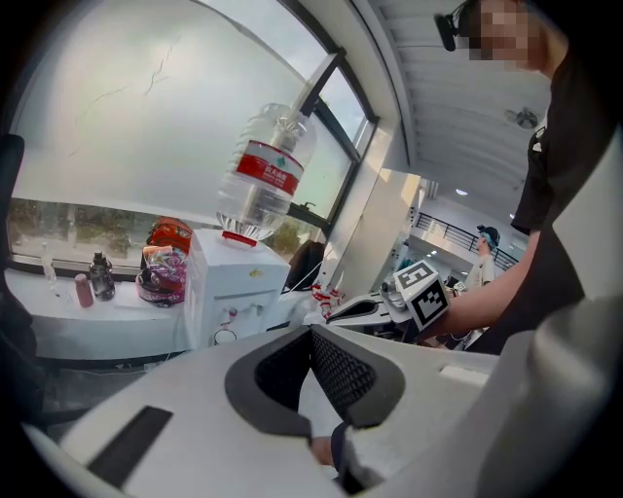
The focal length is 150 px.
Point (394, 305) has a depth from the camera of 0.20 m.
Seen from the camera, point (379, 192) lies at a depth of 1.37 m.
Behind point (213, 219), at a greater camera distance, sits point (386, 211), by 0.49 m.
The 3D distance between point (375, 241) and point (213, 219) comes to 1.35 m.
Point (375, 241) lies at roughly 1.35 m from the camera.
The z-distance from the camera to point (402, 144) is 1.60 m.
